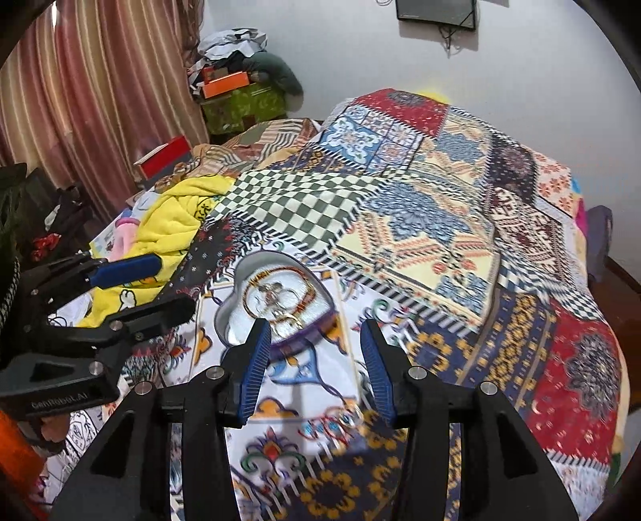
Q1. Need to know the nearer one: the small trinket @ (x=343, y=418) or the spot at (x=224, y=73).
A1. the small trinket @ (x=343, y=418)

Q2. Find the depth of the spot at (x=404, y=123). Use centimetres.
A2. 51.2 centimetres

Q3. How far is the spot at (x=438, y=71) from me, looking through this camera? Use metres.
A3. 0.841 metres

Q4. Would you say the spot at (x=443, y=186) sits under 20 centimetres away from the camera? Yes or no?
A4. no

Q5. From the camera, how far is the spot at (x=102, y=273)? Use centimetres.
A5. 12.5 centimetres

